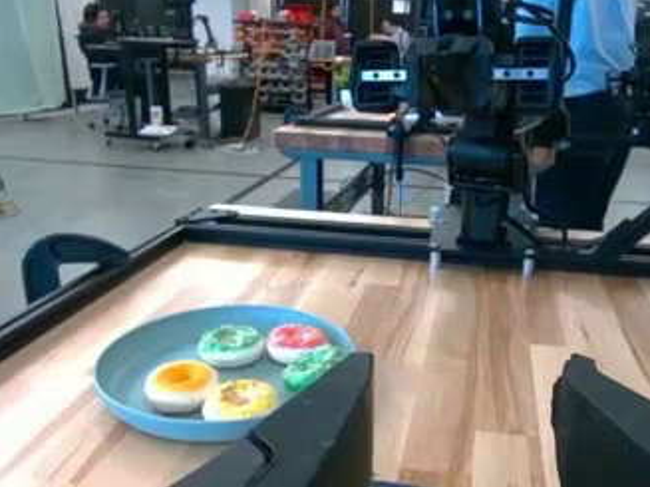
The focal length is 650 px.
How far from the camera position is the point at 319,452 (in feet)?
0.23

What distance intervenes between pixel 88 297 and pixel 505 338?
1.309 feet

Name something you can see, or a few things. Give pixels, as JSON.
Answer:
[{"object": "blue shirt", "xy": [583, 14]}]

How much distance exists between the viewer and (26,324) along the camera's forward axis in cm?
57.3

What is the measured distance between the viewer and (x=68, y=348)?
55.8 centimetres

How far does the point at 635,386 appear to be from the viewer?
1.545ft

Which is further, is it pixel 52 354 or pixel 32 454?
pixel 52 354

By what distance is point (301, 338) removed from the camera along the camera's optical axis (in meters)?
0.52

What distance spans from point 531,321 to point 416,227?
10.58 inches

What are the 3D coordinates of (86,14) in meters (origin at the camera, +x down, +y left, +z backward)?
(-1.671, 1.722, -5.092)

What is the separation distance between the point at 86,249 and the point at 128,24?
15.845 ft

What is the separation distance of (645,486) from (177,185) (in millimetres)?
4945

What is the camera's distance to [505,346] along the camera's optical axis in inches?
21.42

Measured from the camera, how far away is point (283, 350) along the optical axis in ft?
1.67

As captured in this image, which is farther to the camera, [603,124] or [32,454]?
[603,124]

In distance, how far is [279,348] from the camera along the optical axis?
51.2 centimetres

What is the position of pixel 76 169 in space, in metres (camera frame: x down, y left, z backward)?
(-0.569, 1.928, -5.422)

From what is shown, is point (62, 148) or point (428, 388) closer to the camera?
point (428, 388)
